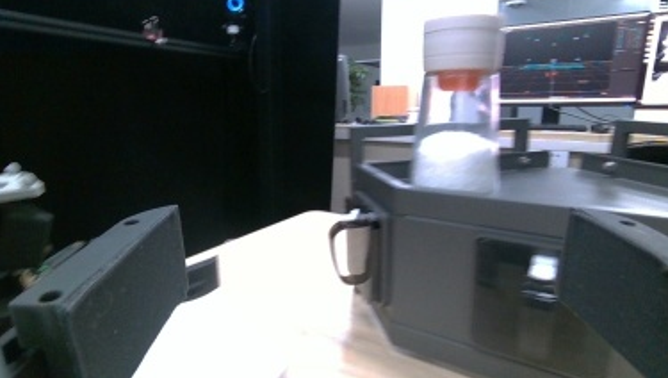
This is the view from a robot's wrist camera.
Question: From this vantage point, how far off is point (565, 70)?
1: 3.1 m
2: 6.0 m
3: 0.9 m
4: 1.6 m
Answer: 4

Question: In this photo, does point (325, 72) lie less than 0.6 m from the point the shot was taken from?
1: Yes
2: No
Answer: 2

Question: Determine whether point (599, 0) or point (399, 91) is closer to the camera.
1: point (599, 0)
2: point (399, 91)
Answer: 1

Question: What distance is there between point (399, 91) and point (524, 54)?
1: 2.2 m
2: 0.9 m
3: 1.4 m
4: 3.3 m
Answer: 1

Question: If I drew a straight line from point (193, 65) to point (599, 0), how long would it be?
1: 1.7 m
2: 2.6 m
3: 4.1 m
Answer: 1

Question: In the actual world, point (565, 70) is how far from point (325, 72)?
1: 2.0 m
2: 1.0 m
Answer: 2

